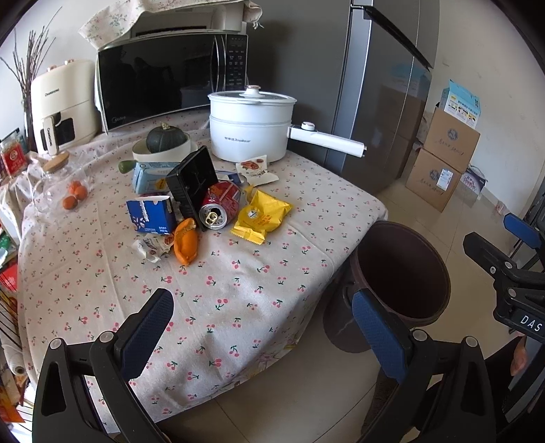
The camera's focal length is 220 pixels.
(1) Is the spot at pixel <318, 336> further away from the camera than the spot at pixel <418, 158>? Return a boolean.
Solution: False
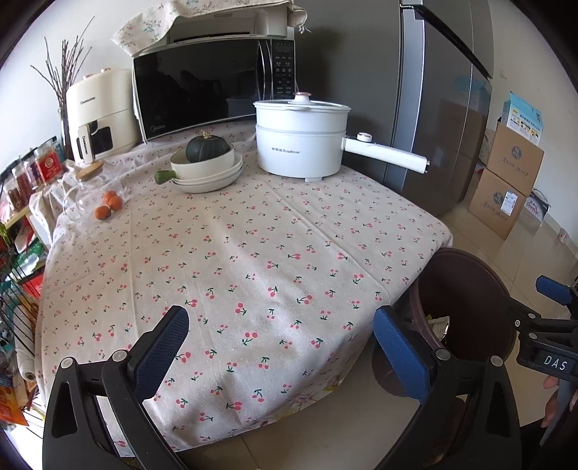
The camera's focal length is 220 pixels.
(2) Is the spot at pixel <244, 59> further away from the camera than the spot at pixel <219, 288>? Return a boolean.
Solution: True
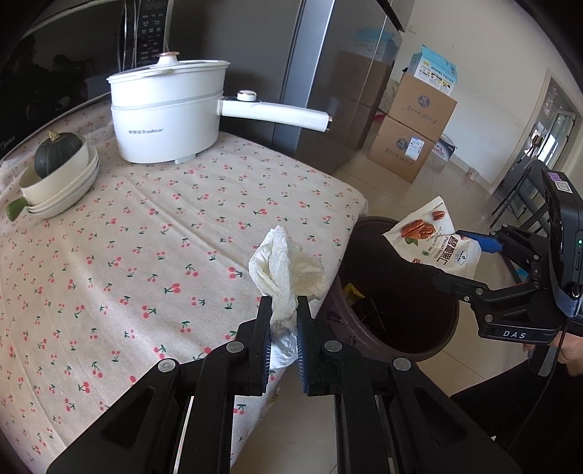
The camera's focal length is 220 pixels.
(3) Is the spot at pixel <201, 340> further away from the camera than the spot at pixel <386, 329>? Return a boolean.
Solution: False
